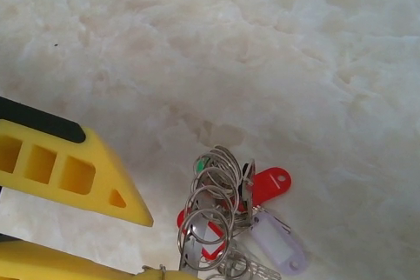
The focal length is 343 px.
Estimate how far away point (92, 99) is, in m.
0.35
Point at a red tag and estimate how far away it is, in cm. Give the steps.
Position in the image: (271, 182)
Opposite edges: (262, 172), (275, 197)
Apparent span = sqrt((275 - 262)**2 + (197 - 172)**2) = 28 px
Real span ~ 2.1 cm
Depth = focal length * real span / apparent span = 343 * 2.1 / 28 = 25.7 cm
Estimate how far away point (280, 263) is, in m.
0.24
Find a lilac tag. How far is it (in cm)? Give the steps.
Position in the image: (280, 247)
Opposite edges: (256, 213), (302, 271)
Apparent span = sqrt((302 - 256)**2 + (271 - 213)**2) = 74 px
Real span ~ 5.0 cm
Depth = focal length * real span / apparent span = 343 * 5.0 / 74 = 23.2 cm
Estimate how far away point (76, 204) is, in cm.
10.8
